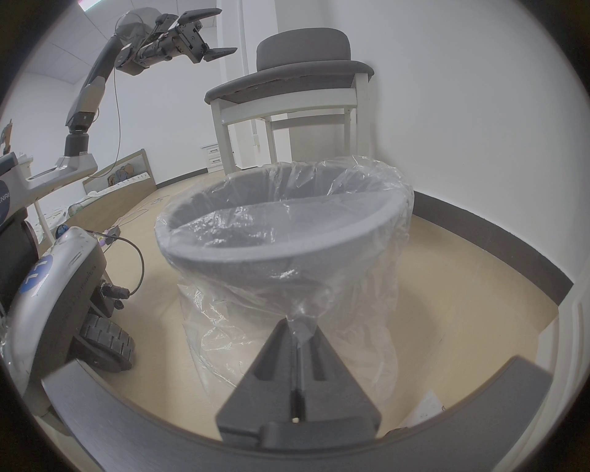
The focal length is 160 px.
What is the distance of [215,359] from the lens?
196 millimetres

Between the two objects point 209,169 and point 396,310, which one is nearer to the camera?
point 396,310

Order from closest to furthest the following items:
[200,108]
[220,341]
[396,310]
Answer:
[220,341]
[396,310]
[200,108]

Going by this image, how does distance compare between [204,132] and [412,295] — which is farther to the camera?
[204,132]

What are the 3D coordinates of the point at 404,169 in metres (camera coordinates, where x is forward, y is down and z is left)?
(0.527, -0.268, -0.434)

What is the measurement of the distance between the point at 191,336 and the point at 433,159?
2.721 ft

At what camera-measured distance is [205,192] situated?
6.56 inches

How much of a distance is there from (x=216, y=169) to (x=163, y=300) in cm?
271.4

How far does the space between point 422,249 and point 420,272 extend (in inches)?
4.23

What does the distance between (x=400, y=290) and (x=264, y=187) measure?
334 millimetres

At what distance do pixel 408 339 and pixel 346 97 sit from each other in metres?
0.464

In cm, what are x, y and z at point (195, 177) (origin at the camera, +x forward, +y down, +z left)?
(227.9, -98.3, 164.7)

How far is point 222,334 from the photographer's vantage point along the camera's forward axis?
223 millimetres

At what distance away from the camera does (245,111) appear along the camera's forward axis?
0.292 m

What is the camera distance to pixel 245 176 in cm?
20.8

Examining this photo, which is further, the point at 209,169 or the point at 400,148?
the point at 209,169

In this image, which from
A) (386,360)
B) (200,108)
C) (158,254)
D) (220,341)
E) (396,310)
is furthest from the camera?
(200,108)

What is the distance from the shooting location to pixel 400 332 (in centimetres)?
22.0

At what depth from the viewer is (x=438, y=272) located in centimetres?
30.5

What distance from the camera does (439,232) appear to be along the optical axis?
17.28 inches

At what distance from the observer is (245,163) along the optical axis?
4.472 feet

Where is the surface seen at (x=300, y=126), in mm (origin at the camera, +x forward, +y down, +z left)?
(589, -466, -20)

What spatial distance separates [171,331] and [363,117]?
0.601 metres
